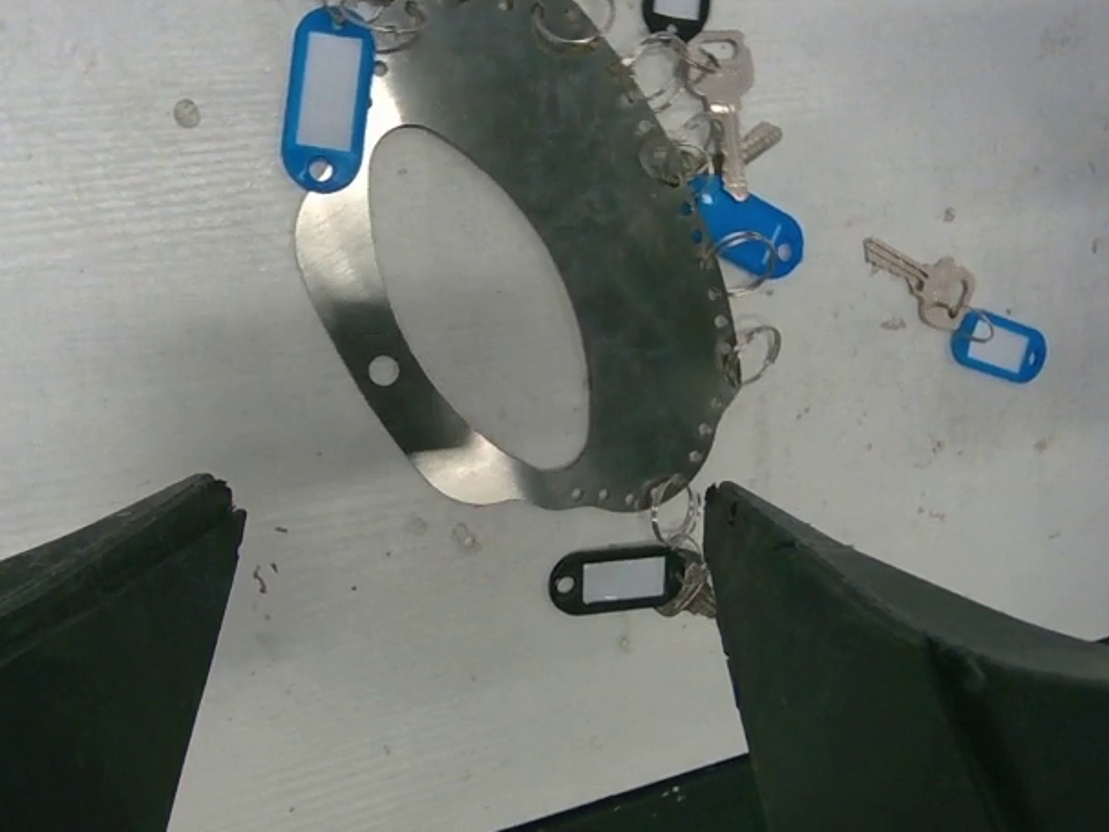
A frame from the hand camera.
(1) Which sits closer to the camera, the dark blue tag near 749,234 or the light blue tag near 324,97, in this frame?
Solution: light blue tag
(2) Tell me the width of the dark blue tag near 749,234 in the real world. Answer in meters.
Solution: 0.024
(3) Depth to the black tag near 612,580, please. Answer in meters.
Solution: 0.266
